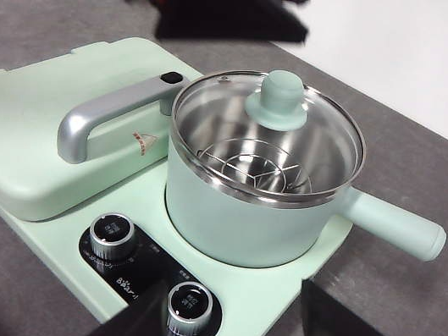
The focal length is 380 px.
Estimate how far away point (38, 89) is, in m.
0.371
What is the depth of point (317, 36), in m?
0.685
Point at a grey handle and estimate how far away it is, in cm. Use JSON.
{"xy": [92, 113], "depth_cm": 30.3}
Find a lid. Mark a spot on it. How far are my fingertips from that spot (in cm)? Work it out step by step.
Where the fingertips would meet: pixel (236, 293), depth ≈ 12.3 cm
Lid: pixel (269, 141), depth ≈ 37.1 cm
Forward = object depth - fingertip depth = 37.1 - 12.3 = 24.8 cm
Right of the fingertips ≈ 3.4 cm
Down from the fingertips ≈ -8.8 cm
Total distance = sqrt(forward^2 + right^2 + down^2) = sqrt(24.8^2 + 3.4^2 + (-8.8)^2) = 26.5 cm
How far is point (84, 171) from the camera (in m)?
0.314
